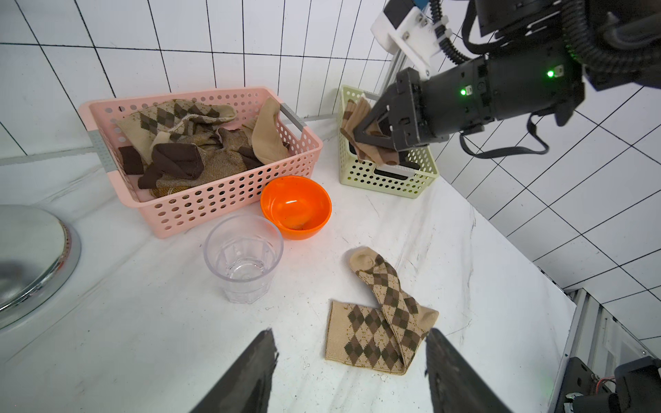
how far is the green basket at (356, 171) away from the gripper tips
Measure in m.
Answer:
0.400
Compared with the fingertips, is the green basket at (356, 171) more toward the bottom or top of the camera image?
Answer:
top
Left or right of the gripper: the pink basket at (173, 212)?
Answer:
left
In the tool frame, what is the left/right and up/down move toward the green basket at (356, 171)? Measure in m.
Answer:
right 0.032, down 0.065
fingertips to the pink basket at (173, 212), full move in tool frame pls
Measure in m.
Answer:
left 0.221, down 0.055, forward 0.206
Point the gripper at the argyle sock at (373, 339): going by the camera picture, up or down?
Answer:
down
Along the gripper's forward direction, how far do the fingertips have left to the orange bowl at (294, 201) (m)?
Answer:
0.307
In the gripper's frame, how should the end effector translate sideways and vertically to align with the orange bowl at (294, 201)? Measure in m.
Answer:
left 0.082, down 0.088
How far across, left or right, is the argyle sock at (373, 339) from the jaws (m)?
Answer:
right 0.044
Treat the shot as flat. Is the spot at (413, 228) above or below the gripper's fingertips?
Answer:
above
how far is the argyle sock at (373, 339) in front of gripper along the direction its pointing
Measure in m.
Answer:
0.152
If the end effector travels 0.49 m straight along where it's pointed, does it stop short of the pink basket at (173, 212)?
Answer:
no
